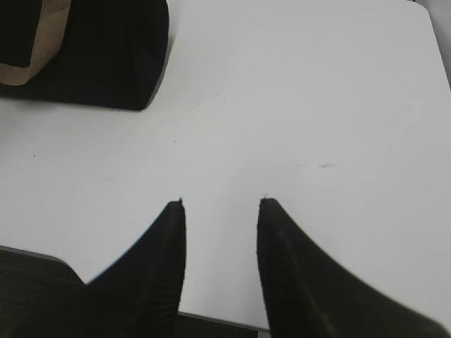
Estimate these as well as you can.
(1) How far must the end effector travel sideways and vertically to aim directly at the bag at (106, 53) in cm?
Solution: left: 11.5 centimetres, up: 2.2 centimetres
(2) I need the approach-axis distance from the fingertips to the bag at (106, 53). [cm]
Solution: 27.3 centimetres
